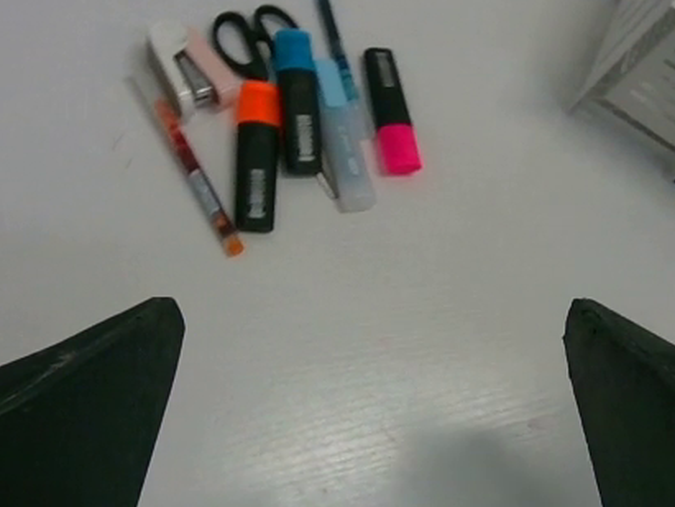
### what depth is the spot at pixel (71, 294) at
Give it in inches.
14.4 in

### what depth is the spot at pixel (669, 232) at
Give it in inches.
19.2 in

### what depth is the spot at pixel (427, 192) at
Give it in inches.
17.6 in

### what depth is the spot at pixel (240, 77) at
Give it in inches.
17.6 in

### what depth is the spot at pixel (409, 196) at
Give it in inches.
17.4 in

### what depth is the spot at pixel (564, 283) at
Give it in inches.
17.5 in

